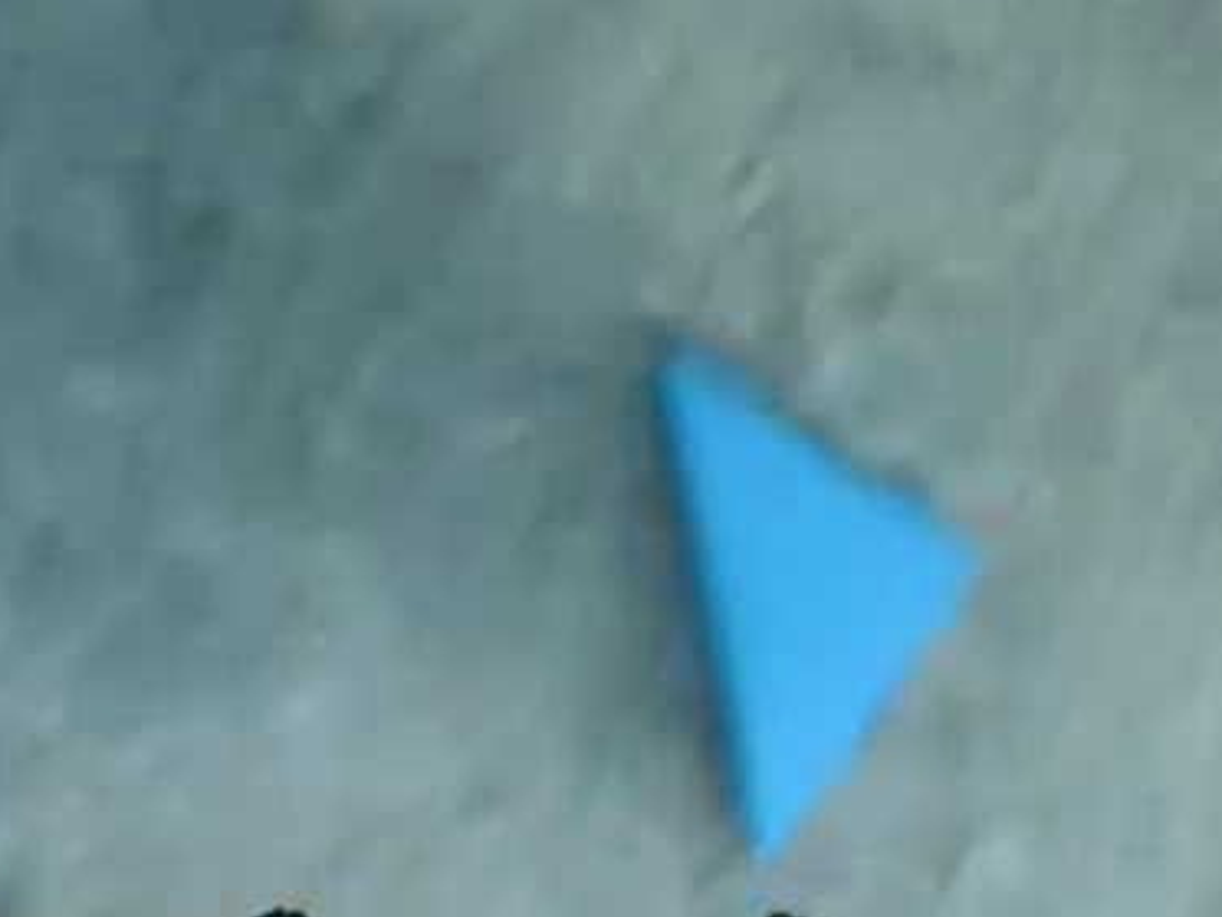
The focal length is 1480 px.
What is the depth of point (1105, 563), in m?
0.15
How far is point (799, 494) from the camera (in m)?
0.14
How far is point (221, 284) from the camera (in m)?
0.14
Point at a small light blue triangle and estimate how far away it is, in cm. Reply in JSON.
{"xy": [809, 583], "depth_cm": 13.9}
